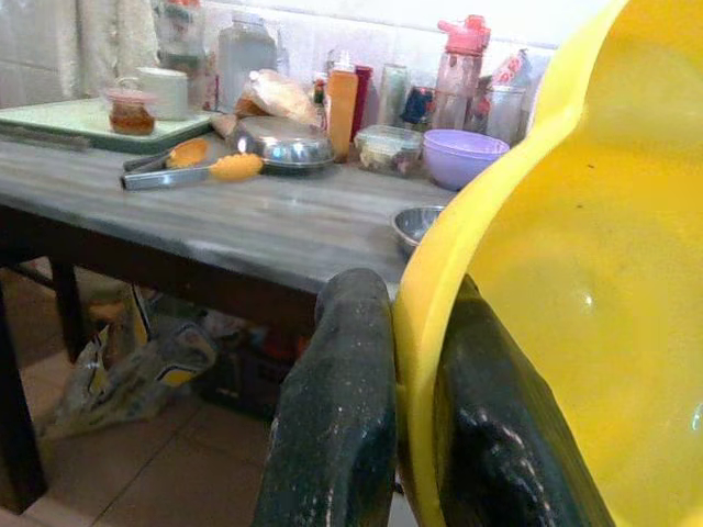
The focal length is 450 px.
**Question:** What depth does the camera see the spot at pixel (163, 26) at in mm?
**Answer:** 947

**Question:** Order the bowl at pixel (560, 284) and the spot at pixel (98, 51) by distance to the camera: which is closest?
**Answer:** bowl at pixel (560, 284)

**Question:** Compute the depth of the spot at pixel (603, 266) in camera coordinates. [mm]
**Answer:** 133

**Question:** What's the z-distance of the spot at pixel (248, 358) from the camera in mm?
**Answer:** 1108

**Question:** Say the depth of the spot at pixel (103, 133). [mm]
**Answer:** 685

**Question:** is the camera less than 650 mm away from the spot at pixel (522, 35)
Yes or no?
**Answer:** no

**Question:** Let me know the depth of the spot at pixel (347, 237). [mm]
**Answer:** 495

